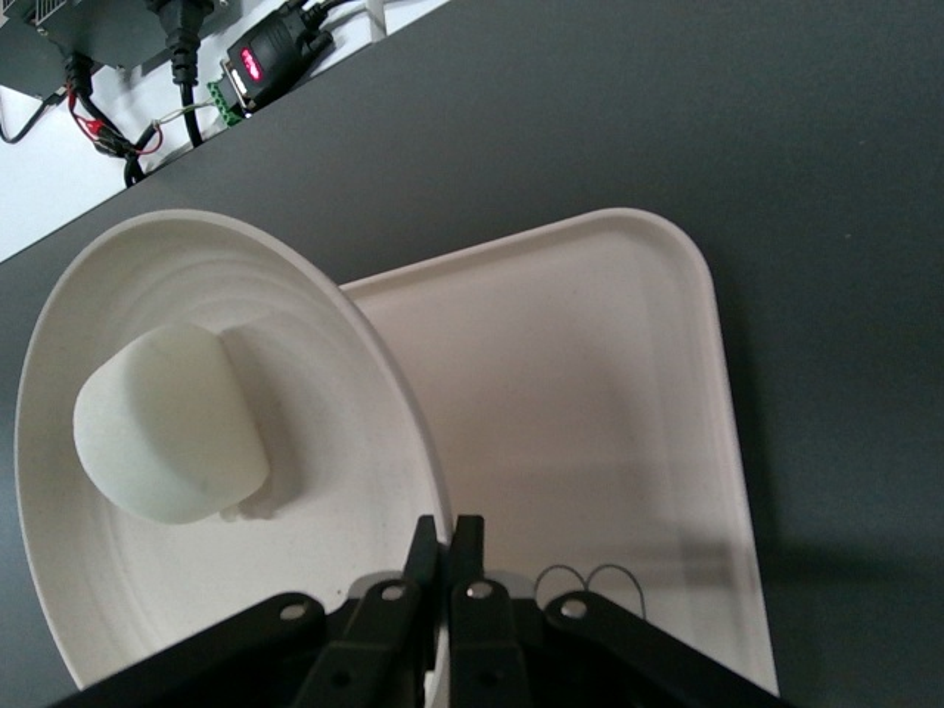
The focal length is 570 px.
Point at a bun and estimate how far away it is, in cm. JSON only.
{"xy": [165, 427], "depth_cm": 16.9}
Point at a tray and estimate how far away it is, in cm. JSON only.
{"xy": [590, 398], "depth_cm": 20.6}
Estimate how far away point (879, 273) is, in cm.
16.8
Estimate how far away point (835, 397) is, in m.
0.171
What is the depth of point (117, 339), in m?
0.189
